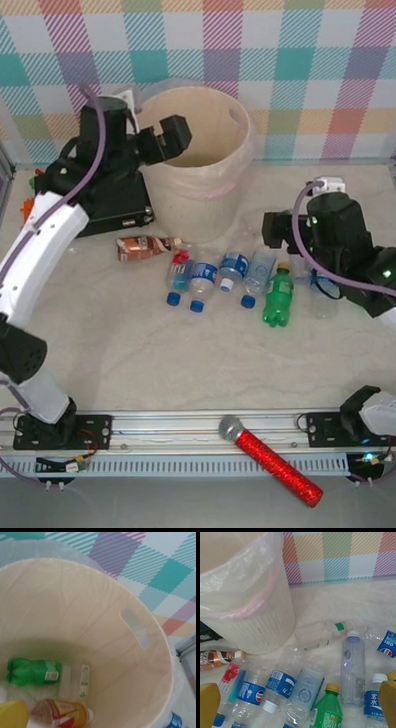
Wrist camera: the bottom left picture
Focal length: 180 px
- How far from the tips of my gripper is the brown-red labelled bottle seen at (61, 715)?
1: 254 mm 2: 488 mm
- 1
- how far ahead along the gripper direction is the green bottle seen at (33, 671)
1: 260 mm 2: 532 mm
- 1
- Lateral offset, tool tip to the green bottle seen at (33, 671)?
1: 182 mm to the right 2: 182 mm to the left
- 2
